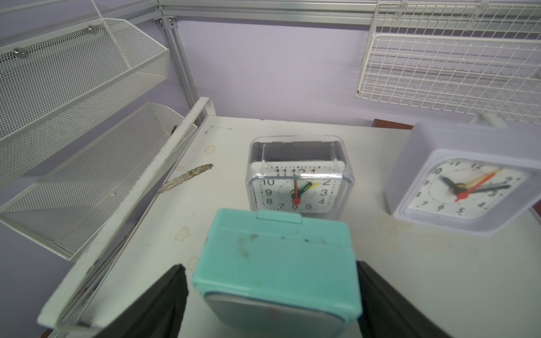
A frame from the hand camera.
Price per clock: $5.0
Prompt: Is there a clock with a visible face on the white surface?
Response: Yes, there is.

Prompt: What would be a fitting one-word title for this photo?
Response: Clocks

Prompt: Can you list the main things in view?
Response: There are two clocks with visible faces, a mint-green boxy object, dark gripper fingers, wire baskets and a white surface.

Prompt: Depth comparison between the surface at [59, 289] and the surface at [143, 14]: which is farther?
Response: surface at [143, 14]

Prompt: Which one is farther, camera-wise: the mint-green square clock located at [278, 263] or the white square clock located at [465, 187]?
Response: white square clock

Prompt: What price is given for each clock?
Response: The price given is $5.0 per clock.

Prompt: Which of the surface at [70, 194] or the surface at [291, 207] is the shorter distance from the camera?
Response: surface at [291, 207]

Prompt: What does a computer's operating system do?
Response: It manages the computer's hardware and lets other programs run.

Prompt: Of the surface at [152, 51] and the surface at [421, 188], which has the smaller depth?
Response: surface at [421, 188]

